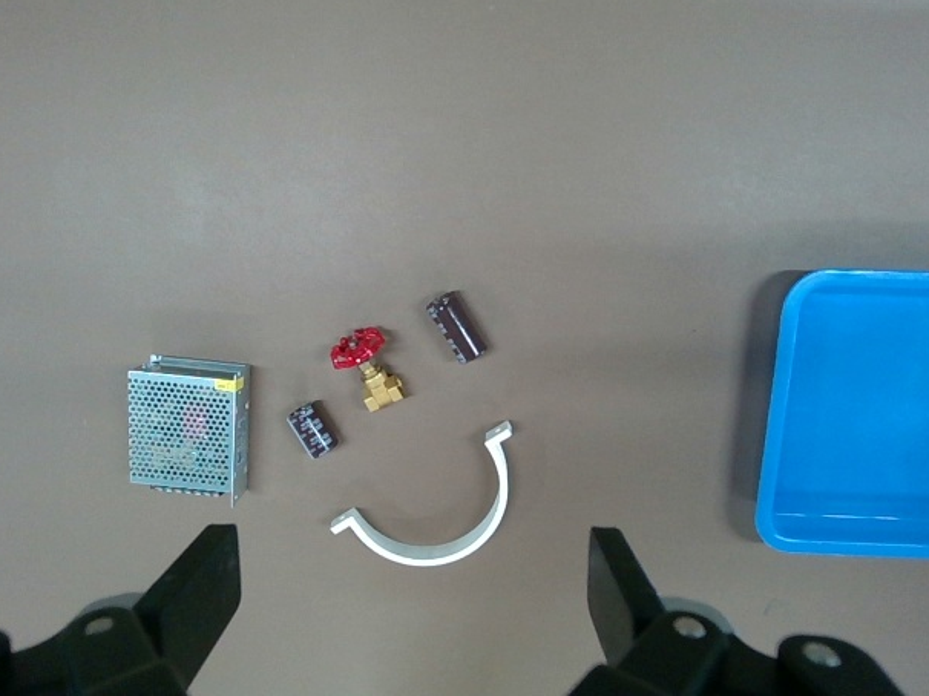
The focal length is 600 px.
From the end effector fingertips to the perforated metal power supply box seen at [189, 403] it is 43.6 centimetres.
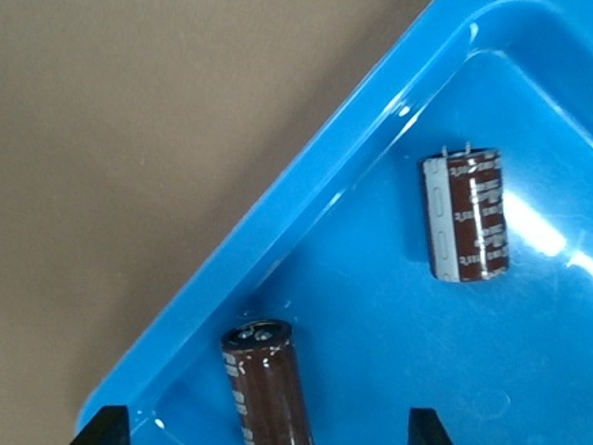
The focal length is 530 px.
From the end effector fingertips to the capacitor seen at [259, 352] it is 4.1 centimetres.
